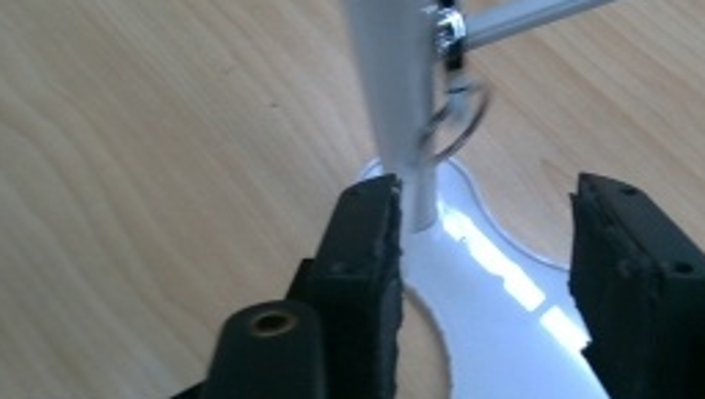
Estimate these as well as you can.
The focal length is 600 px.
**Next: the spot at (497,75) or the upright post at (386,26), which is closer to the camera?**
upright post at (386,26)

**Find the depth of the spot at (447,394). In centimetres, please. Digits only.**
24.4

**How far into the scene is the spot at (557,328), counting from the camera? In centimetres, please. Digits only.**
23.4

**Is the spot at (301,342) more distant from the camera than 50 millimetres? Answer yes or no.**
yes

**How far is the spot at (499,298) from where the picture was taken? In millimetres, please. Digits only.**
242

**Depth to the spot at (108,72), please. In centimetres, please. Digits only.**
32.3

